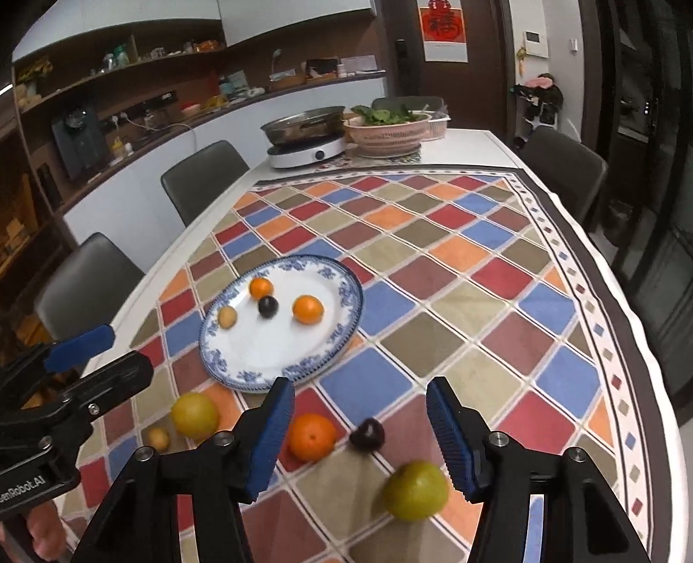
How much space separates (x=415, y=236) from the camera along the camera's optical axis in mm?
437

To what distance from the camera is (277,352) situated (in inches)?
12.24

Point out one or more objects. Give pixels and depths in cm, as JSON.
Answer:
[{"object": "dark red fruit", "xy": [367, 433], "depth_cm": 20.6}, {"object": "green apple", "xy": [416, 489], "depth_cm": 14.7}, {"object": "plate", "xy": [352, 306], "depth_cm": 32.9}, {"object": "large yellow fruit", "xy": [195, 415], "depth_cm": 22.5}]

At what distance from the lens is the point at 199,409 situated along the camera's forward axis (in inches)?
9.04

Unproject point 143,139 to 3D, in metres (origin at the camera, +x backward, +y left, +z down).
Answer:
(-1.185, 1.152, -0.827)

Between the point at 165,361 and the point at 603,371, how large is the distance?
1.792ft

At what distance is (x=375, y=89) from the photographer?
1.574 m

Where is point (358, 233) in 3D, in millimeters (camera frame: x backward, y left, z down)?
(-467, -19, -78)

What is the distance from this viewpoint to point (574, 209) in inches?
18.42

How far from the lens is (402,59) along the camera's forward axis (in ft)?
5.623

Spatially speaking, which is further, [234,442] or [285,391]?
[285,391]

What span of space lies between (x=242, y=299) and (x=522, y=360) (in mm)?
360

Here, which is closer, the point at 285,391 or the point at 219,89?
the point at 285,391

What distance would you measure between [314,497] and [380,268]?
29.1cm

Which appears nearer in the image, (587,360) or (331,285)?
(587,360)

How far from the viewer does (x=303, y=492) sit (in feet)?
0.635

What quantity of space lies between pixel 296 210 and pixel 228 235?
0.504ft

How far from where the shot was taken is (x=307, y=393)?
269 mm
